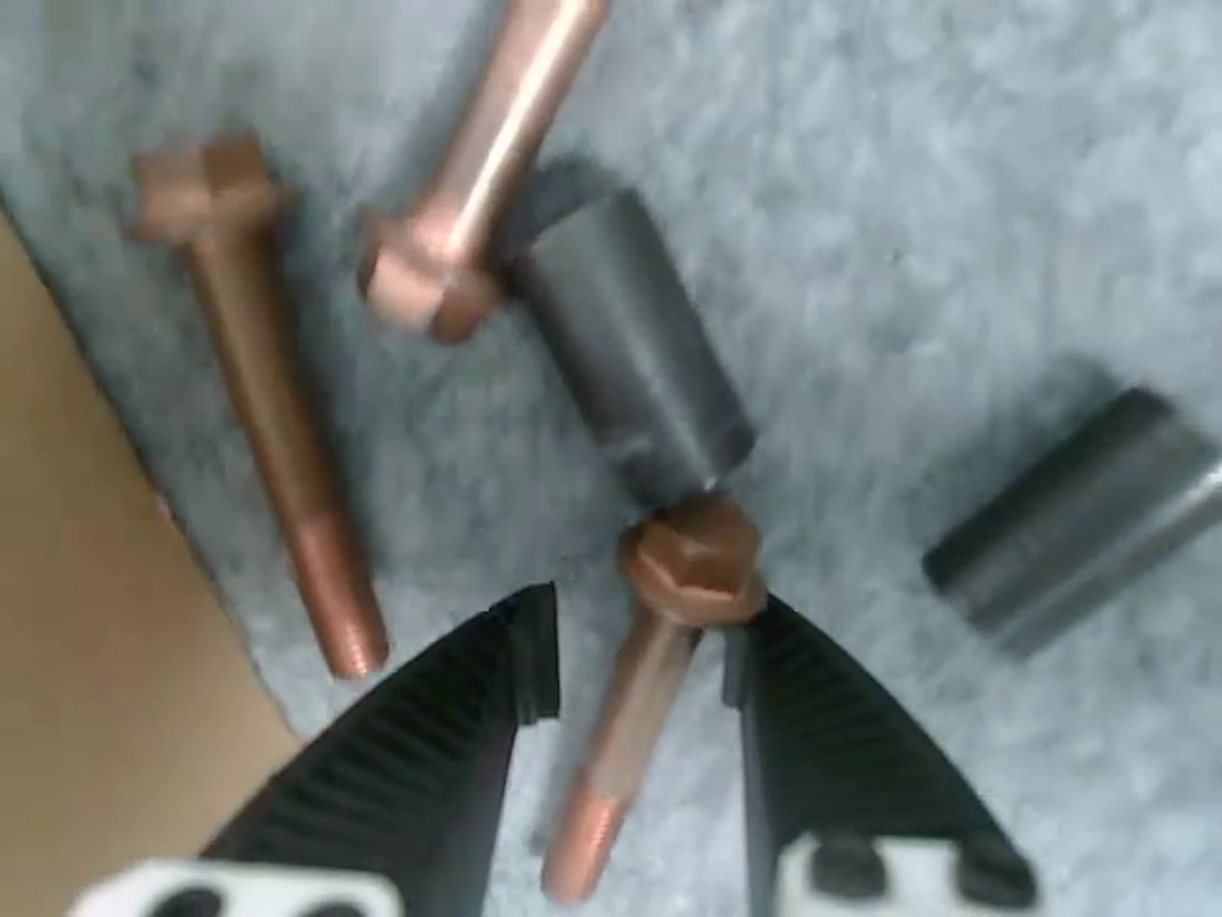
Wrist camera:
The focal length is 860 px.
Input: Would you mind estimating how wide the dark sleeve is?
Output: 1.7 centimeters
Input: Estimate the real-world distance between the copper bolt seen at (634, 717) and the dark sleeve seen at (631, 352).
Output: 5.5 centimeters
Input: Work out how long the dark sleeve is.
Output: 3.5 centimeters
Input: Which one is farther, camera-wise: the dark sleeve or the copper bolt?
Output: the copper bolt
